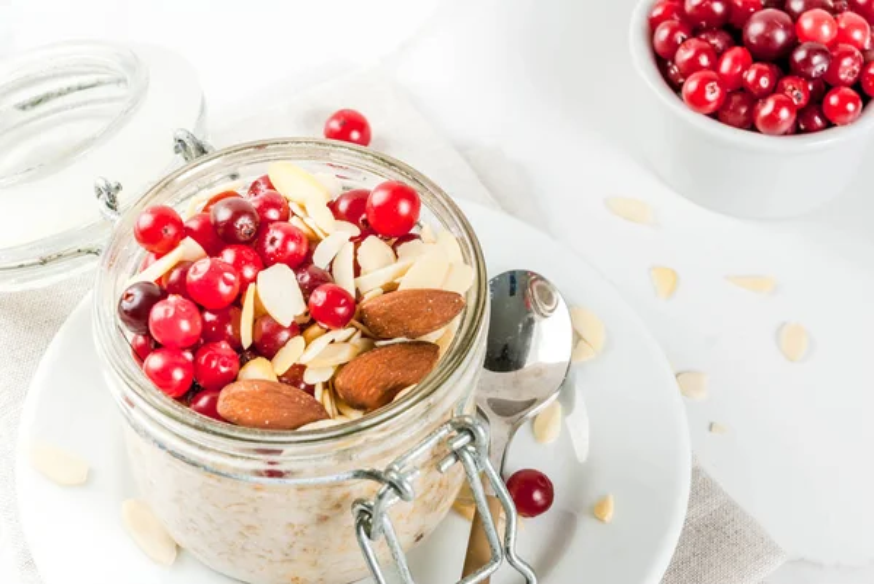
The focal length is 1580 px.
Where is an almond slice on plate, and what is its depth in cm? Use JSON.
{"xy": [147, 532], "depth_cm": 35.4}
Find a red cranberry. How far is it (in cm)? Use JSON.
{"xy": [281, 245], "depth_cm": 33.5}
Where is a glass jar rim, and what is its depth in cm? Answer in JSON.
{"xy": [297, 436], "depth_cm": 30.3}
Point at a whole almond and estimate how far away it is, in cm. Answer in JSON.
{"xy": [268, 405], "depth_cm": 30.6}
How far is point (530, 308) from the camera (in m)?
0.386
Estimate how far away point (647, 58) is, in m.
0.466
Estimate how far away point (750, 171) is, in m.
0.454
